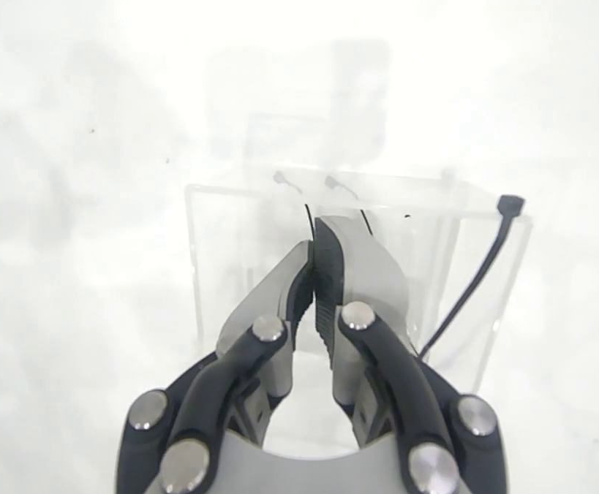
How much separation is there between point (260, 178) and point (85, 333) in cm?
13.3

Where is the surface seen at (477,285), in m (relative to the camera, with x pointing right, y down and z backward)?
(0.074, 0.016, -0.132)

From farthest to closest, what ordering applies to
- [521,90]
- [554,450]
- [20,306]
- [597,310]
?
[20,306], [554,450], [597,310], [521,90]

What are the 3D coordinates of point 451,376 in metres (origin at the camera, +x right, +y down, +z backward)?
(0.071, 0.060, -0.150)

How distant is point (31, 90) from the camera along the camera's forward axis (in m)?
0.14

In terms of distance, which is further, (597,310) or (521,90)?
(597,310)

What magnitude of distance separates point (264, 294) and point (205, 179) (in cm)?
6.4

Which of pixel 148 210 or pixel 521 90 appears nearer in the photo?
pixel 521 90

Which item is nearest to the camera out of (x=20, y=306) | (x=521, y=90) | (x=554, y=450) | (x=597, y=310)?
(x=521, y=90)

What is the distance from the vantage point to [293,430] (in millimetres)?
182

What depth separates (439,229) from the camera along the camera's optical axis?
12.6cm

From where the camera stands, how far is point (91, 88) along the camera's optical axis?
0.13m

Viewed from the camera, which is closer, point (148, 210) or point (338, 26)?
point (338, 26)

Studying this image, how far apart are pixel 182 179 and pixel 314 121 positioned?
6.0 centimetres

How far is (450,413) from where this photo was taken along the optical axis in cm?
6.9

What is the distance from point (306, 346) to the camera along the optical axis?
16.0 centimetres

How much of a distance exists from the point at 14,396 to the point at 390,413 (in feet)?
0.81

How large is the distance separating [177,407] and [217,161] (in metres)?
0.09

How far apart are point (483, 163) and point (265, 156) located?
0.266 ft

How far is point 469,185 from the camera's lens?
0.12 metres

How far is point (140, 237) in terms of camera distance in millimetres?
152

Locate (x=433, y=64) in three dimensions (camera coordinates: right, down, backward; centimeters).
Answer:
(4.5, -6.2, -10.6)

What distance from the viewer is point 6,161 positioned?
0.489ft
